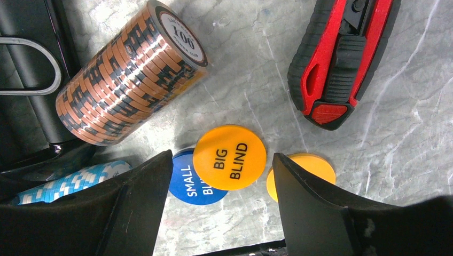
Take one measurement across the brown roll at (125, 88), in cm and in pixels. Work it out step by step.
True size ≈ 7.6 cm
Opposite edges: (78, 137), (187, 26)
Apparent size = √((187 − 78)² + (137 − 26)²) = 156 px
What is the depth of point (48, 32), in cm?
11.2
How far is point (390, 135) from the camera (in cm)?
14.6
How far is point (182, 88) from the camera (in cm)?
10.8
